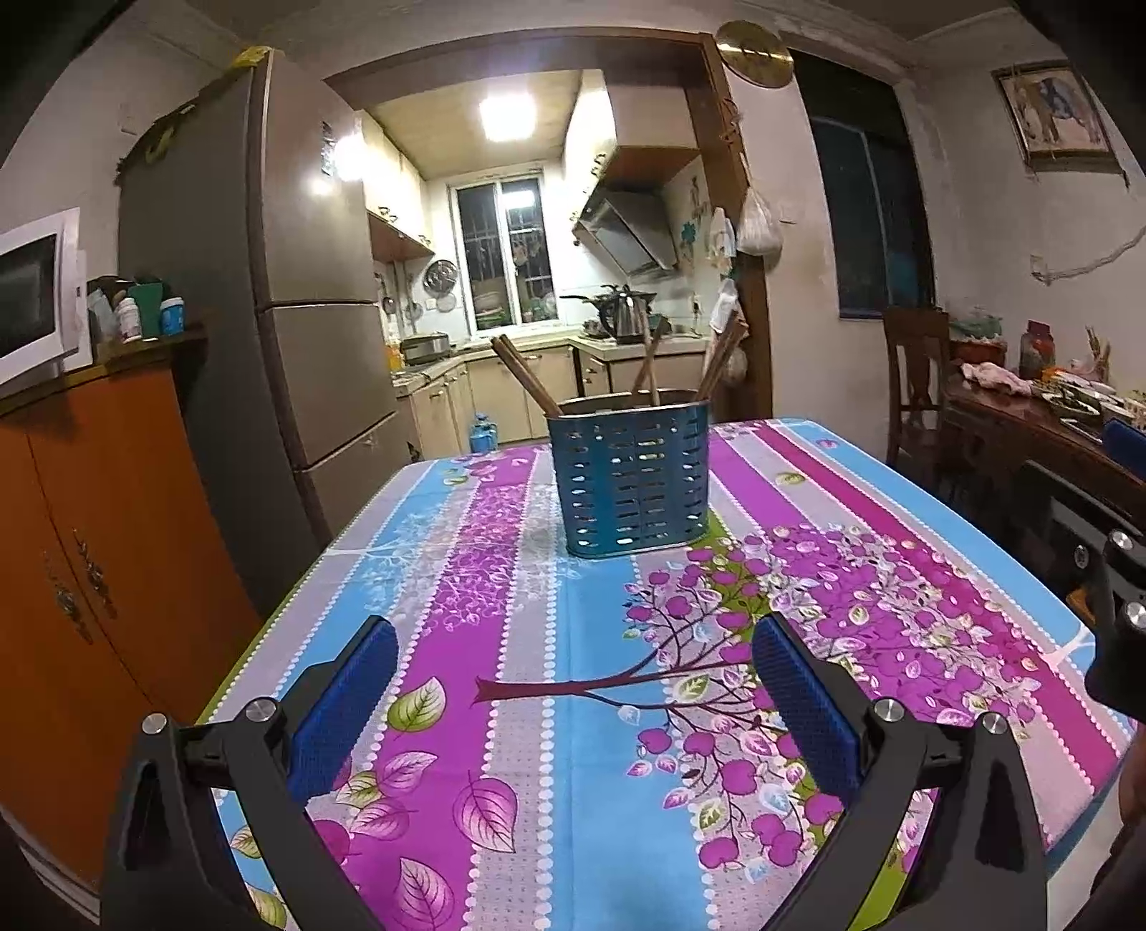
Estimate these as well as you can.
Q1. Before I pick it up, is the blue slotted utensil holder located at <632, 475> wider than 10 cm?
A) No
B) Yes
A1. B

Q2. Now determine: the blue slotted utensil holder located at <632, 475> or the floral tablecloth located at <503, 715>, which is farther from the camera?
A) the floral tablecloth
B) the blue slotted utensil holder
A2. B

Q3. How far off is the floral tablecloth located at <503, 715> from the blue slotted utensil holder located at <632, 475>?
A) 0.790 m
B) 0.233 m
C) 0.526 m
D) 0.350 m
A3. B

